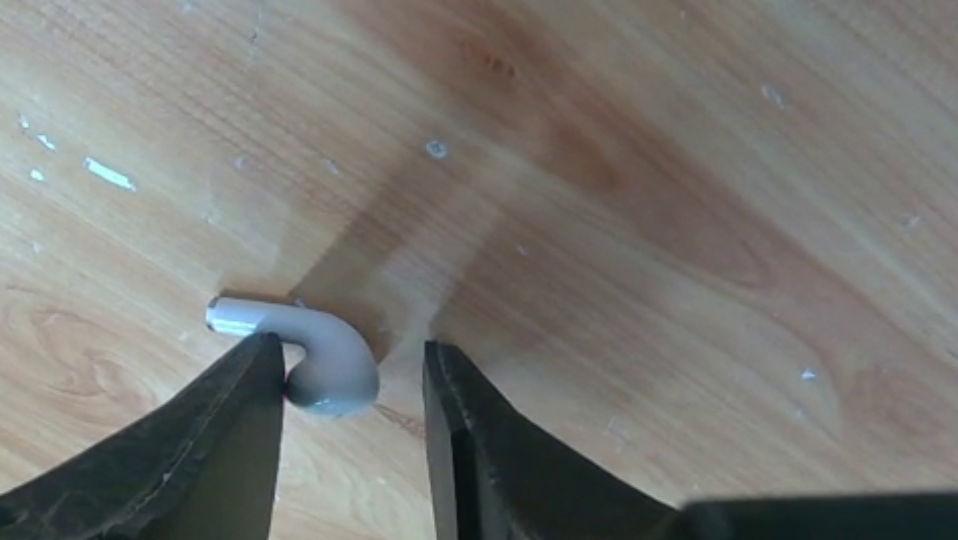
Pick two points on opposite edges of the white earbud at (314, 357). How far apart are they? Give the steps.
Real size ~ 2.8 cm
Endpoints: (253, 302), (367, 405)
Size in the image = sqrt((367 - 253)**2 + (405 - 302)**2) = 154 px
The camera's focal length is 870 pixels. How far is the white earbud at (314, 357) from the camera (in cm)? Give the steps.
Depth = focal length * real size / size in the image = 870 * 2.8 / 154 = 15.8 cm
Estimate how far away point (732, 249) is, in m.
0.126
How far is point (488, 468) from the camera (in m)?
0.086
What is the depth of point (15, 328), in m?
0.168
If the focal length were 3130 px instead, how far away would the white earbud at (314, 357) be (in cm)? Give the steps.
Depth = focal length * real size / size in the image = 3130 * 2.8 / 154 = 56.9 cm
